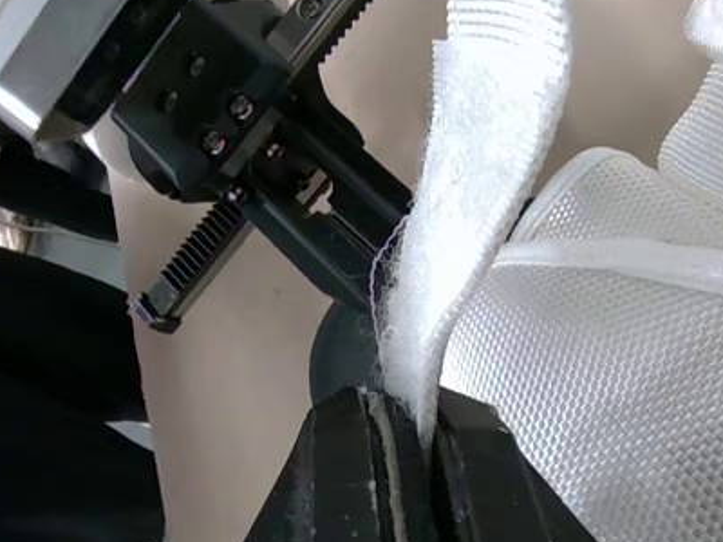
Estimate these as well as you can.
How far away does the white strap at (485, 138) sit from the point where this was shot in metres? Return JSON. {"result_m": 0.073}
